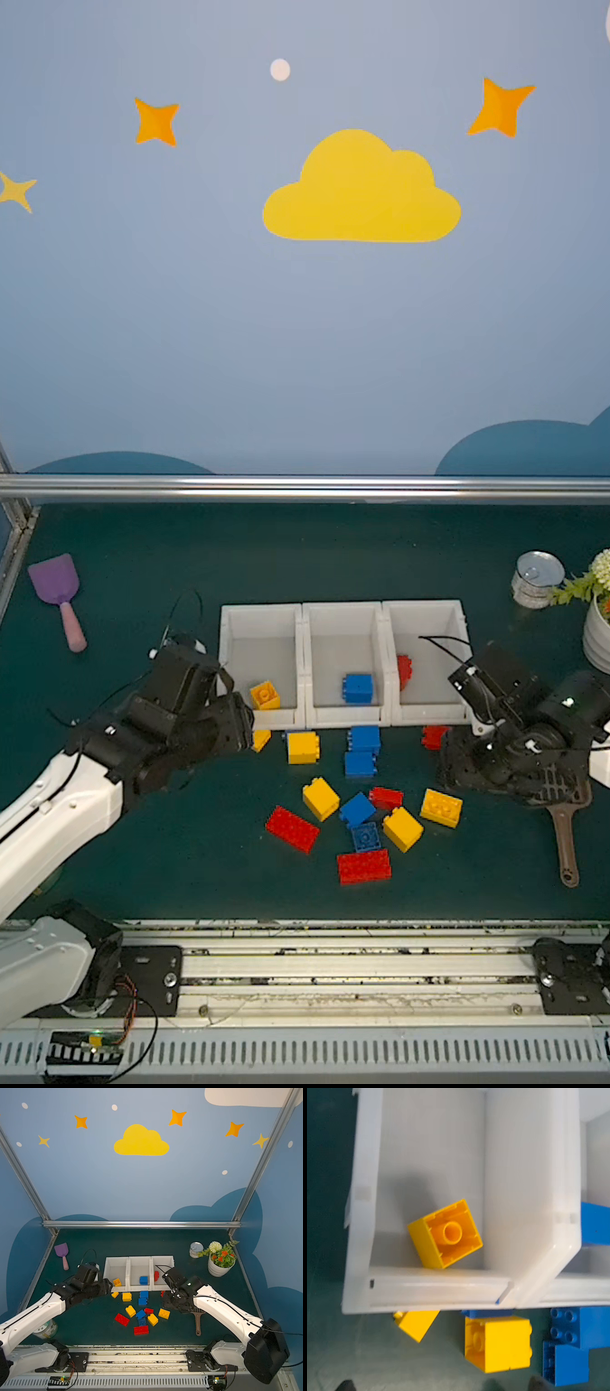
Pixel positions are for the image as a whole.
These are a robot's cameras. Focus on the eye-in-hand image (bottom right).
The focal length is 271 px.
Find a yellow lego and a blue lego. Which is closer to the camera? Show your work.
Yellow lego: pixel (444, 1234), depth ≈ 17.9 cm
Blue lego: pixel (596, 1223), depth ≈ 23.0 cm
Compare the depths: 17.9 < 23.0
Closer to the camera: yellow lego
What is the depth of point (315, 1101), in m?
0.186
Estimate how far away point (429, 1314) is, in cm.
18.8
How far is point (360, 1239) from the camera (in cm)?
11.8
